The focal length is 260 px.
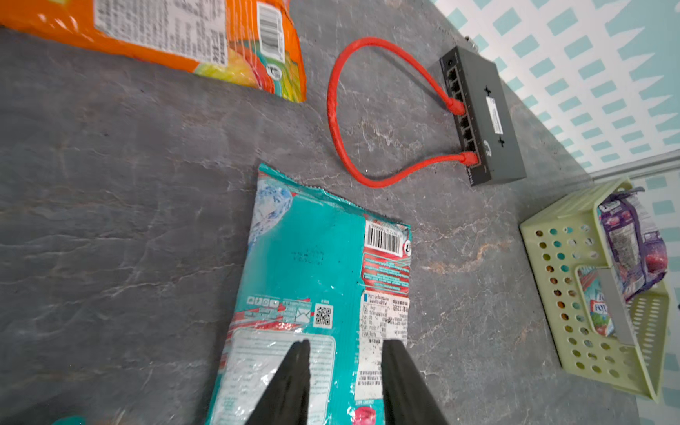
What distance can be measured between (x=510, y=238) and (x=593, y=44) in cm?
34.2

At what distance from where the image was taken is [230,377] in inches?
5.05

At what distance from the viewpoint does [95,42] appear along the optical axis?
0.129 metres

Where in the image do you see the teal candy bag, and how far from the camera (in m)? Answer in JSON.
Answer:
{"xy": [312, 265], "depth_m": 0.161}

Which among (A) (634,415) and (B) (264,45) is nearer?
(B) (264,45)

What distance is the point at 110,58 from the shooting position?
0.141m

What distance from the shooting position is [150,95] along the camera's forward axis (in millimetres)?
148

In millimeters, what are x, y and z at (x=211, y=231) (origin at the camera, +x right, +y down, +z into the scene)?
(-74, 10, 152)

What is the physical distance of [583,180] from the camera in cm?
59.1

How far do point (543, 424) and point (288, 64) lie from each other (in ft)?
1.435

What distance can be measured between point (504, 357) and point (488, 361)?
0.033 m

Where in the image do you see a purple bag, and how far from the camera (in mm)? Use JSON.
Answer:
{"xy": [630, 241], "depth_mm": 399}

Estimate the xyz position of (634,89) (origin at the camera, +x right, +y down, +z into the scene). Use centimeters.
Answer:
(53.4, -20.9, 46.7)

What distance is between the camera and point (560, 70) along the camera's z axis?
0.459 m

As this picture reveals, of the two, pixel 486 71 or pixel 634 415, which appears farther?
pixel 634 415

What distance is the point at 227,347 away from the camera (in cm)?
13.5

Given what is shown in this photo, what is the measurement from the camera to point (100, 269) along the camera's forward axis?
4.84 inches

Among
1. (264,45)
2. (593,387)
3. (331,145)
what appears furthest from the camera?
(593,387)

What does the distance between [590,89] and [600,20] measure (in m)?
0.142
